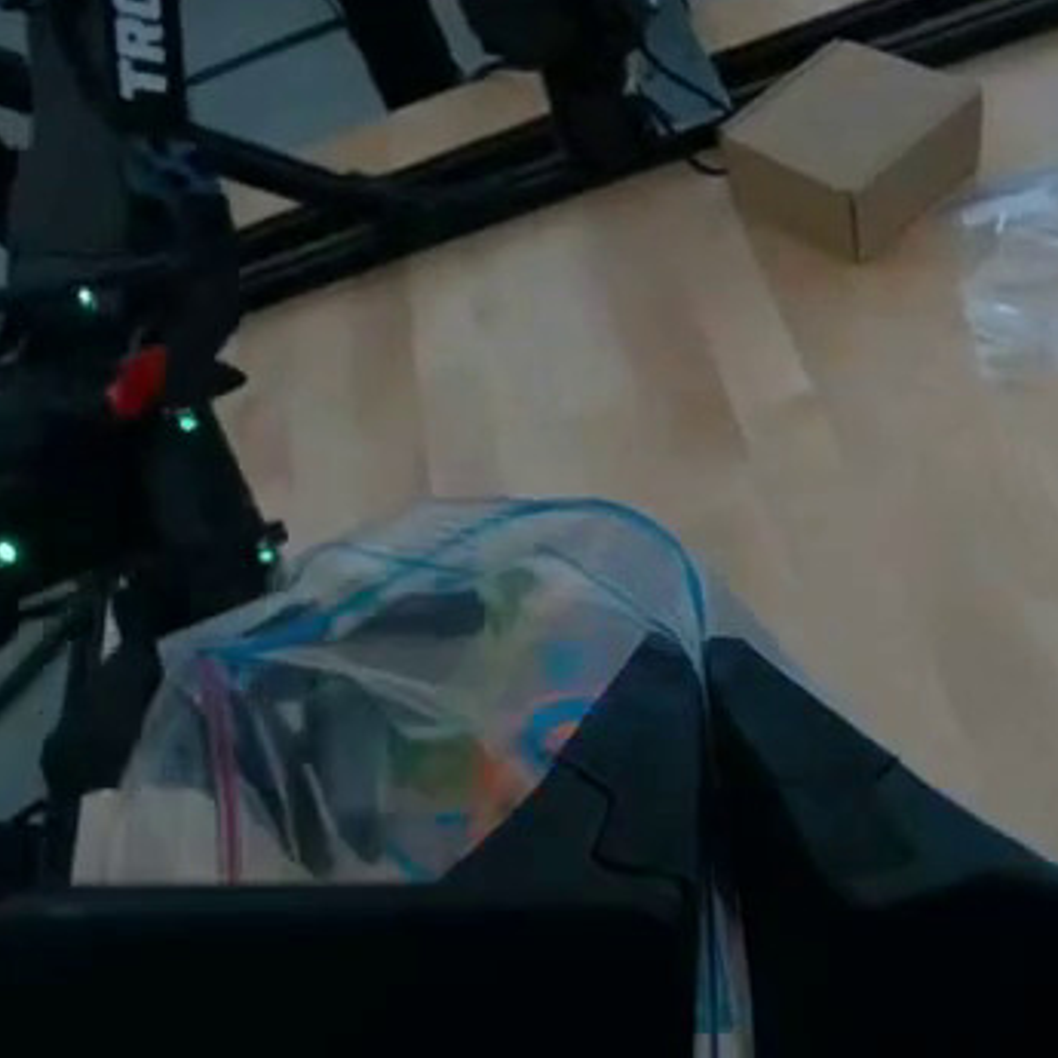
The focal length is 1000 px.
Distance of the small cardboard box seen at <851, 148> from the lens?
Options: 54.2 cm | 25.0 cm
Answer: 54.2 cm
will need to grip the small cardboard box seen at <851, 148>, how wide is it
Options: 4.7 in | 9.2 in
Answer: 4.7 in
